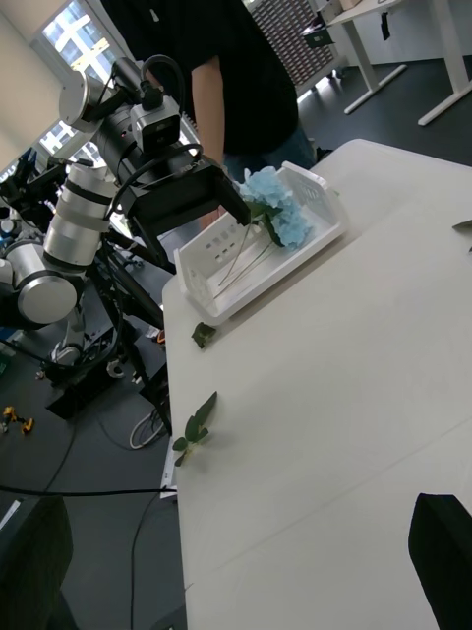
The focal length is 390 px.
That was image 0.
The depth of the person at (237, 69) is 1.11m.
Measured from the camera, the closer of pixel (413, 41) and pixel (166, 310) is pixel (166, 310).
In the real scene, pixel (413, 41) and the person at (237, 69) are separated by 2.75m, point to point.
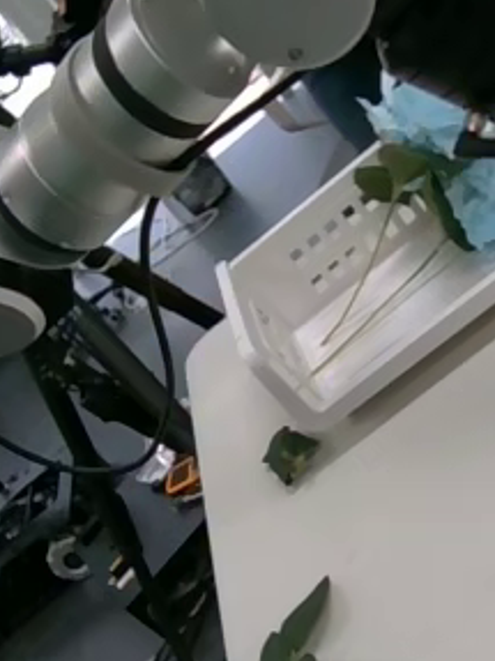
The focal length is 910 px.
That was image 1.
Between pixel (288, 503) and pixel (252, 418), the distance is 0.19m.
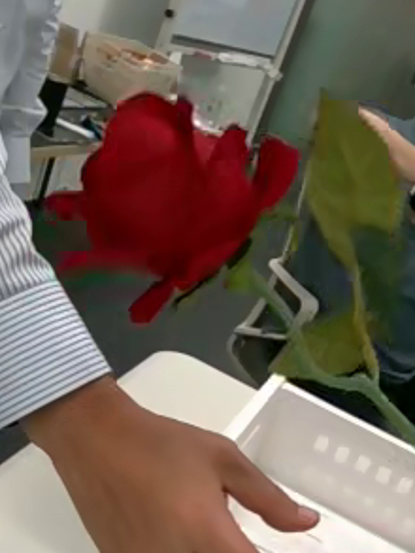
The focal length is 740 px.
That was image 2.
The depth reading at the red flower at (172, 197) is 0.27m.
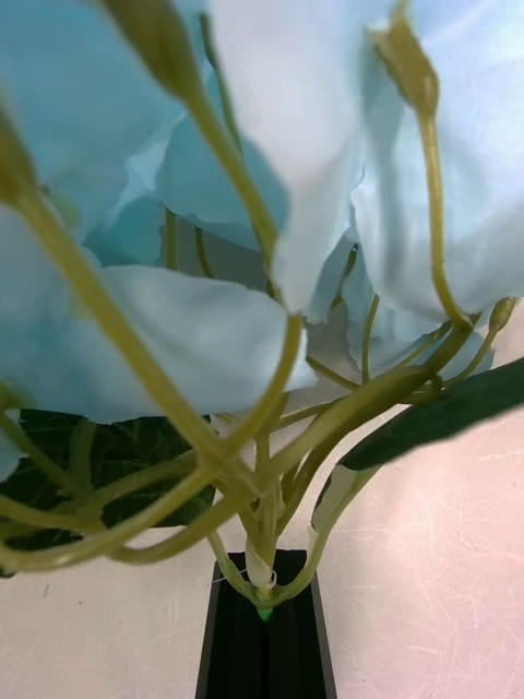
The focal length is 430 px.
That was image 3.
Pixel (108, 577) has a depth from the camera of 0.12m.
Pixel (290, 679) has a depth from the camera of 0.07m.
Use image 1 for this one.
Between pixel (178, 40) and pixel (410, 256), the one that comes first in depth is pixel (178, 40).
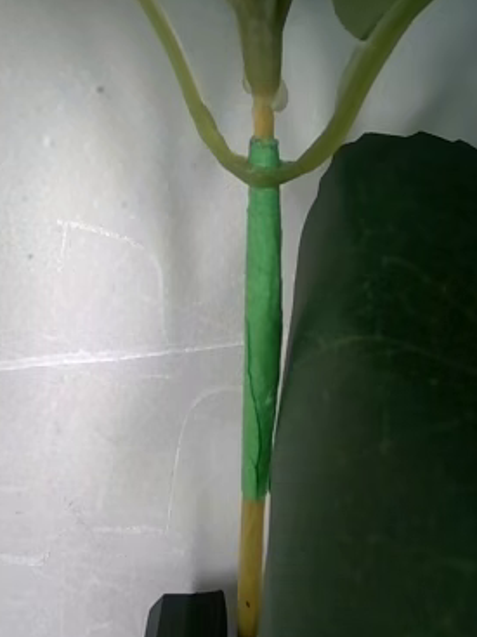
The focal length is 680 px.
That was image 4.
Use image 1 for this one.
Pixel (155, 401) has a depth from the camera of 1.30m.
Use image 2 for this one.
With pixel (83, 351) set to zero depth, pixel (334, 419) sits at 0.40m.
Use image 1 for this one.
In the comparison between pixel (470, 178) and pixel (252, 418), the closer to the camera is pixel (470, 178).
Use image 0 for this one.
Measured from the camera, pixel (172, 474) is 1.65m away.
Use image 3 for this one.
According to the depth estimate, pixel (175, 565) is 0.12m from the camera.
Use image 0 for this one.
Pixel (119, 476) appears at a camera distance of 1.94m.
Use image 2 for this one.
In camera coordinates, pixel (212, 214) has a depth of 0.27m.
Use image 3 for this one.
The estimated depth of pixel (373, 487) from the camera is 0.12m.
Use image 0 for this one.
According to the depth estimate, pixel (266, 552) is 0.46m from the camera.
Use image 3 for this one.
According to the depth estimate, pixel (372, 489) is 0.12m from the camera.
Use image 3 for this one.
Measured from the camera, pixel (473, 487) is 0.12m away.
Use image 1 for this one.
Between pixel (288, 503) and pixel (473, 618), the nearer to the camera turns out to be pixel (473, 618).
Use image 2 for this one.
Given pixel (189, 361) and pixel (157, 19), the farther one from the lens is pixel (157, 19).
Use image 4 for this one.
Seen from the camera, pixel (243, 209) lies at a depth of 0.10m.
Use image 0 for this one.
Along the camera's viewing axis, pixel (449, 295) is 0.55m out.
